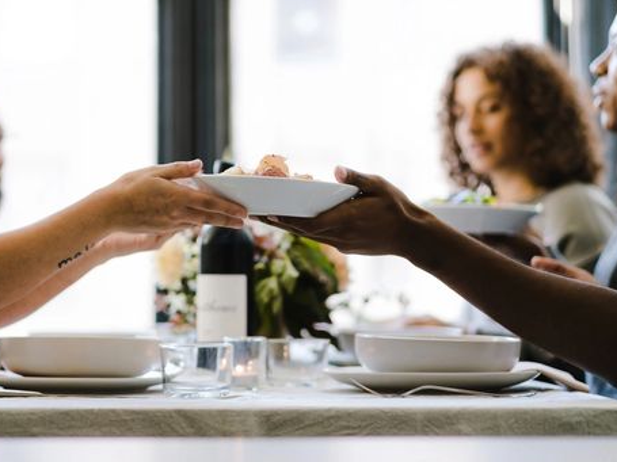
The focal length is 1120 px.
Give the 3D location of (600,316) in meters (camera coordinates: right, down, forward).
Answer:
(0.43, 0.13, 1.68)

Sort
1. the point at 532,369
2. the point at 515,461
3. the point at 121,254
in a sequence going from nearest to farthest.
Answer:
the point at 515,461 → the point at 532,369 → the point at 121,254

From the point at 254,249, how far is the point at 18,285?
0.66 meters

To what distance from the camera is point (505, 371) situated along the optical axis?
167 cm

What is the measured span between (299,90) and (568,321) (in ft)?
8.74

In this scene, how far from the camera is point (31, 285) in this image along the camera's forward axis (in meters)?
1.64

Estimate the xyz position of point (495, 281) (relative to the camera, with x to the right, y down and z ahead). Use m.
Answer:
(0.29, 0.08, 1.73)

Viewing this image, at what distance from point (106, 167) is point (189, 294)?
186 cm

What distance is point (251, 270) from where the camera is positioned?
2.11m

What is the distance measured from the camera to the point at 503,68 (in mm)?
3718

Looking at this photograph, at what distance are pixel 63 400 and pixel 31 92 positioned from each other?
2.84 metres

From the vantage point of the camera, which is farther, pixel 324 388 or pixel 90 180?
pixel 90 180

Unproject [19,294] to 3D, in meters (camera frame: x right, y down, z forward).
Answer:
(-0.43, 0.10, 1.66)

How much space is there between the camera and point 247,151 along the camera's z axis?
13.9 feet

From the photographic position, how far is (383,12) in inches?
168

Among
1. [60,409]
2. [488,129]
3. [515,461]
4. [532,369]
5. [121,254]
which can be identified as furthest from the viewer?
[488,129]

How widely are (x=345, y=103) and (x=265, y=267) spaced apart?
204 centimetres

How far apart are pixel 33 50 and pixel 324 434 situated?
3063 millimetres

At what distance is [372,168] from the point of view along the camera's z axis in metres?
4.21

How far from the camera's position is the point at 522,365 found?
2072 millimetres

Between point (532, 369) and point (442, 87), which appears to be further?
point (442, 87)

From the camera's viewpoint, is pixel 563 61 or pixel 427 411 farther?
pixel 563 61

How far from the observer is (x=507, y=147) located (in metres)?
3.61
